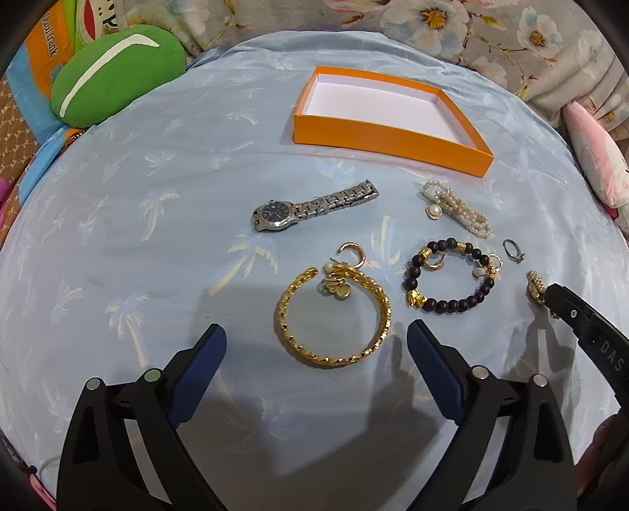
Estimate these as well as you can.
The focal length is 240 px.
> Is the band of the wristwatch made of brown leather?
No, the wristwatch has a silver metal link band.
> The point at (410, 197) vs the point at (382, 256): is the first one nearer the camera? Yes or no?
no
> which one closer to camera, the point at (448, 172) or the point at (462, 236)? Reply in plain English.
In this photo, of the point at (448, 172) and the point at (462, 236), the one closer to the camera is the point at (462, 236).
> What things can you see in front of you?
Watch, bangle, beaded bracelet, pearl strands, earrings, rings, open box, cushions, patterned fabric, grippers
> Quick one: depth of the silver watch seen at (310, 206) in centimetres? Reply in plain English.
The silver watch seen at (310, 206) has a depth from the camera of 16.3 cm.
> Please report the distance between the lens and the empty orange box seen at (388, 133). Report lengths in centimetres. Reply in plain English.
From where the picture was taken, the empty orange box seen at (388, 133) is about 19.0 cm away.
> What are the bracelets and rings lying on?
A pale blue palm-print cloth
